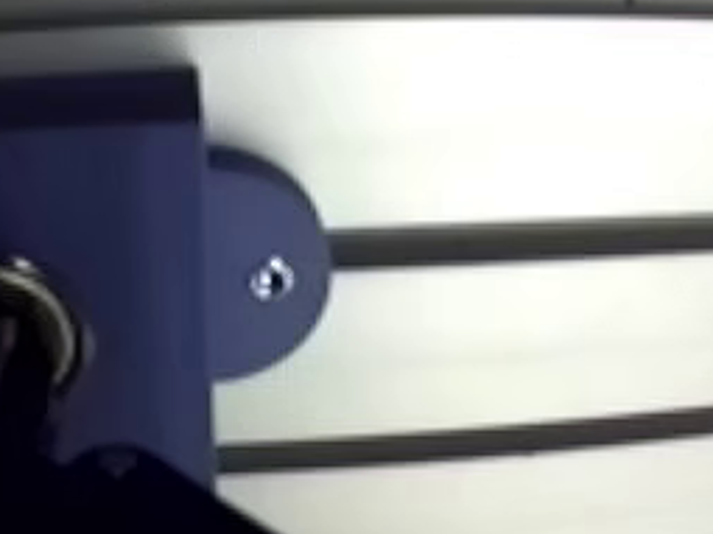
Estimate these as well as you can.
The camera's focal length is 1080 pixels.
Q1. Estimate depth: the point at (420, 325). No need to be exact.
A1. ~21 cm.

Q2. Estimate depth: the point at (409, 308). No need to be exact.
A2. ~21 cm.

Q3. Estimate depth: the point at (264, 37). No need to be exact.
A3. ~18 cm.

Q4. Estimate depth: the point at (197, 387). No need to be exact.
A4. ~18 cm.

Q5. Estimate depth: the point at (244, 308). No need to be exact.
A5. ~19 cm.

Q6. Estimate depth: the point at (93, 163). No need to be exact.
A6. ~16 cm.

